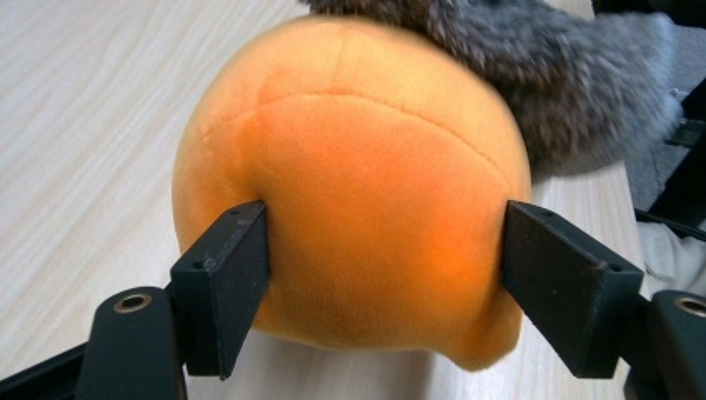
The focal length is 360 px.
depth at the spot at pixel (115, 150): 9 inches
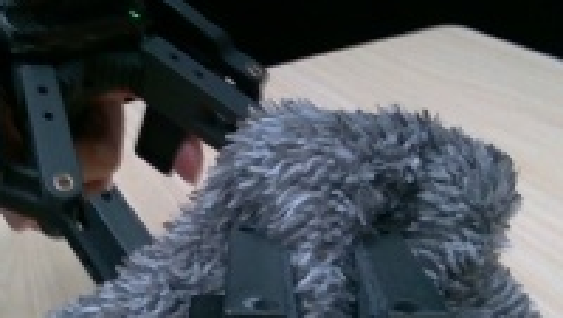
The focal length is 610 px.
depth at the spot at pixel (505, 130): 19 inches
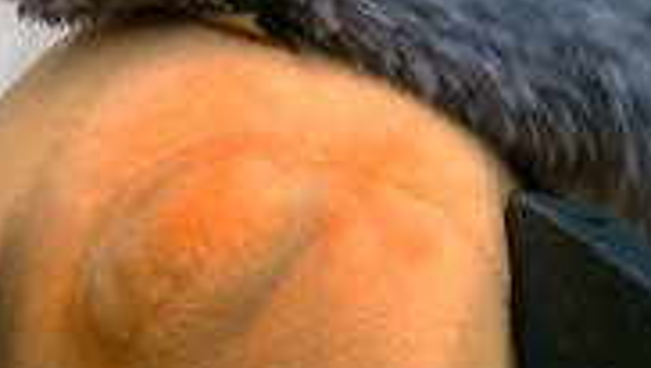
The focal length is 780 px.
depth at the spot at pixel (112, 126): 4 inches
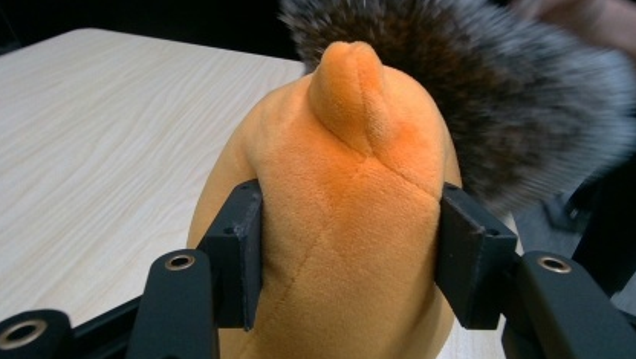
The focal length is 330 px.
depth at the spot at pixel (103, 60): 17 inches
